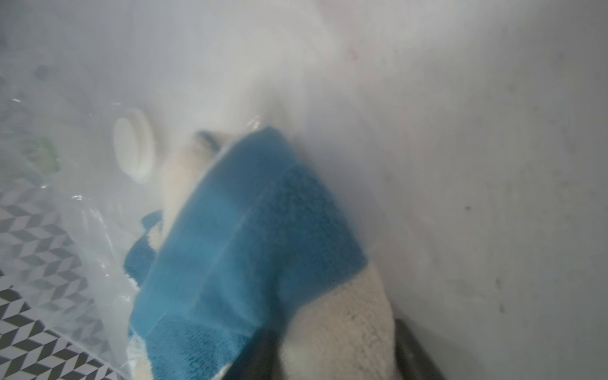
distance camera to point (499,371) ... 7.7 centimetres
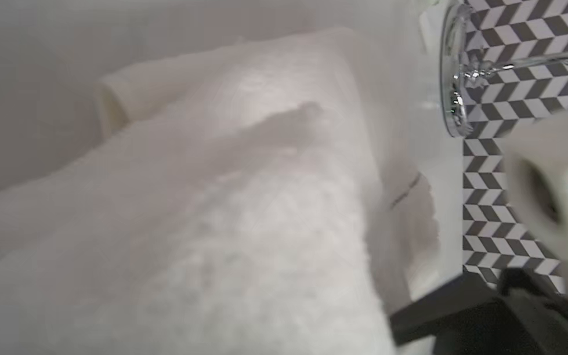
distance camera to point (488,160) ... 61.0 centimetres
